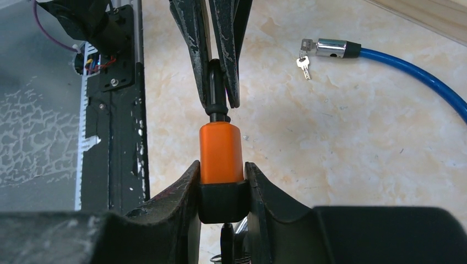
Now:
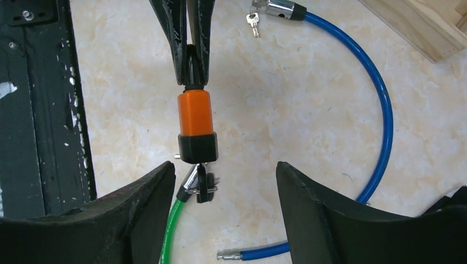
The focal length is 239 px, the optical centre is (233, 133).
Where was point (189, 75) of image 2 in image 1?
moved
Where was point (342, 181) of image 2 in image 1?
hidden
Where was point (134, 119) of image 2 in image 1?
[188, 165]
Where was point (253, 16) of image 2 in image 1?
[303, 59]
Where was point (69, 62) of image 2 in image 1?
[139, 117]
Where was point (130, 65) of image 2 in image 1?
[188, 116]
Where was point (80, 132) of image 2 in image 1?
[143, 177]
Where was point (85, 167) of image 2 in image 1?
hidden
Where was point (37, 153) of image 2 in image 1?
[108, 196]
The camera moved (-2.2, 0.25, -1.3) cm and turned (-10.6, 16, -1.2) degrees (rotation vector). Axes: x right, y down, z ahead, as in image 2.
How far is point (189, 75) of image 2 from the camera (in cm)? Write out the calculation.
In image 1: it moved, so can't triangulate
Estimated depth: about 14.1 cm
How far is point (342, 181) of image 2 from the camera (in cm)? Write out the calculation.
In image 1: hidden, so can't triangulate
Estimated depth: about 35.0 cm
